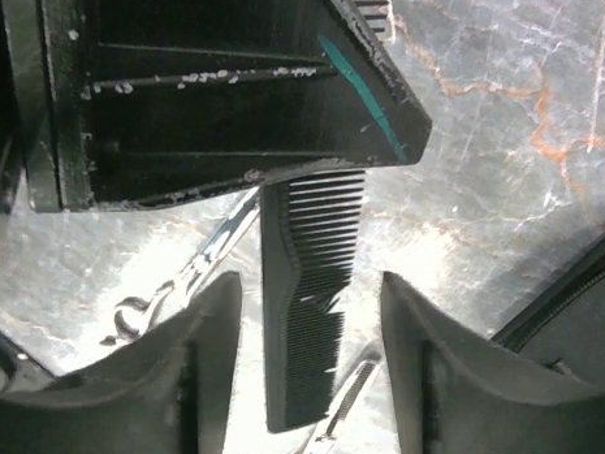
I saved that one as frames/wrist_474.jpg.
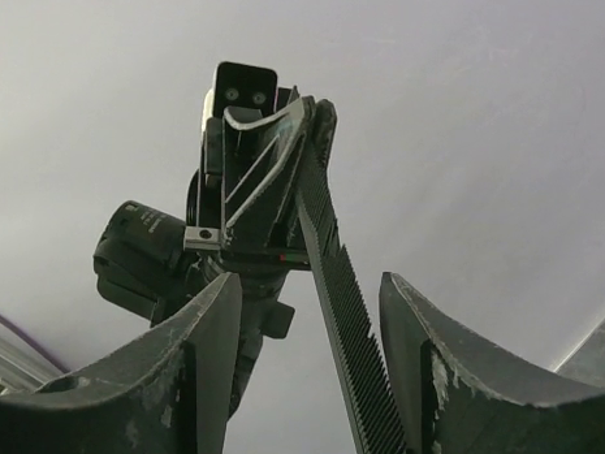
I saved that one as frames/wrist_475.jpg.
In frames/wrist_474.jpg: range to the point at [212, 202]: 25.3 centimetres
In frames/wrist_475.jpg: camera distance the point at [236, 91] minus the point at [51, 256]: -41.3 centimetres
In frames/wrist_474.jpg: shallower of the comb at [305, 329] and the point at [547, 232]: the comb at [305, 329]
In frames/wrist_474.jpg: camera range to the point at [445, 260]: 23.1 centimetres
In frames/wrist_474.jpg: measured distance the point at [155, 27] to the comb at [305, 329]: 10.5 centimetres
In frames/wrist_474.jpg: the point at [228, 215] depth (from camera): 25.4 centimetres
